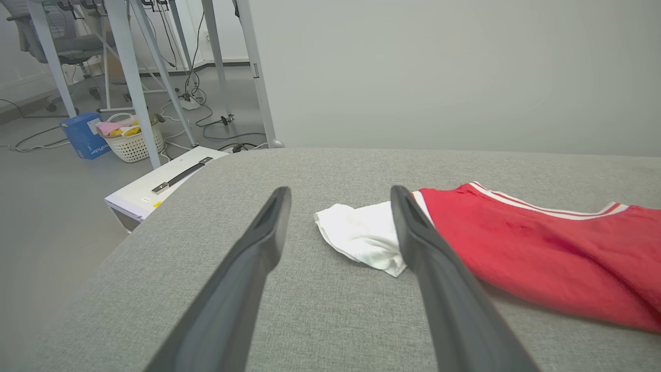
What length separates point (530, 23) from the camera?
1.506ft

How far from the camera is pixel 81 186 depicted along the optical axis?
3.520ft

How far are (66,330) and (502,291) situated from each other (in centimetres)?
38.3

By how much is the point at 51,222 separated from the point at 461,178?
1346 mm

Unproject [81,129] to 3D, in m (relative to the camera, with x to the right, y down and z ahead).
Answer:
(-1.210, -0.236, 1.179)

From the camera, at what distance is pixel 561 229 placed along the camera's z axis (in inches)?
8.33

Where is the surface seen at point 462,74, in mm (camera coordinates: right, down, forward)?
(286, -222, 535)

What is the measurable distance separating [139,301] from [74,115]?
1655mm

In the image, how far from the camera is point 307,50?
572mm

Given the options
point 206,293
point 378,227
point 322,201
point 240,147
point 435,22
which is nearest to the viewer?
point 206,293

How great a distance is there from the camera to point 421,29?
0.503 m

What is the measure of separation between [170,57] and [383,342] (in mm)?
3037

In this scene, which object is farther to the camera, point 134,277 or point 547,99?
point 547,99

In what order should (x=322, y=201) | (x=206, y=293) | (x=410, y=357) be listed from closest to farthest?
(x=206, y=293)
(x=410, y=357)
(x=322, y=201)

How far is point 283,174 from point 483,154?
0.315m

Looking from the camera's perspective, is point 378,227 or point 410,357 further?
point 378,227

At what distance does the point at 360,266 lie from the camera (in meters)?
0.233

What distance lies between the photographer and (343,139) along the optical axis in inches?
27.09

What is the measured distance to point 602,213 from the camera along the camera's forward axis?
25.0 centimetres

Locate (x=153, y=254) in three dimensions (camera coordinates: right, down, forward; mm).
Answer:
(-194, 85, 272)

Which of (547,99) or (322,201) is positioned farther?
(547,99)

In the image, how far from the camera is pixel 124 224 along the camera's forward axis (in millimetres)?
740

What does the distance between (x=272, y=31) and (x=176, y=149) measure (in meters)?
0.987
